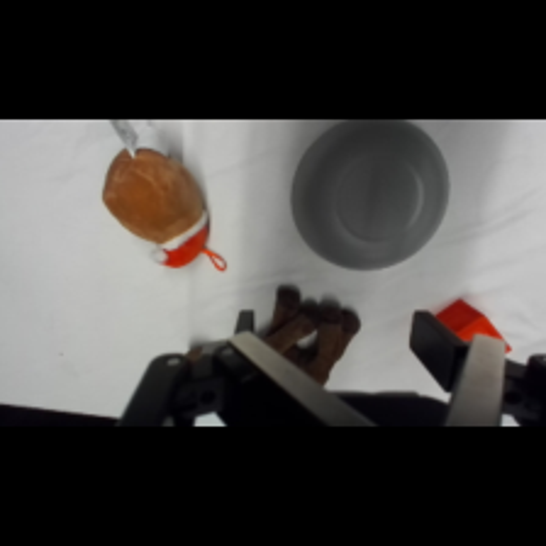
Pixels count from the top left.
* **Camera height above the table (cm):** 37.1
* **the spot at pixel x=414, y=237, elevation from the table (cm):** 4.9
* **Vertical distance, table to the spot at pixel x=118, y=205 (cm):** 8.1
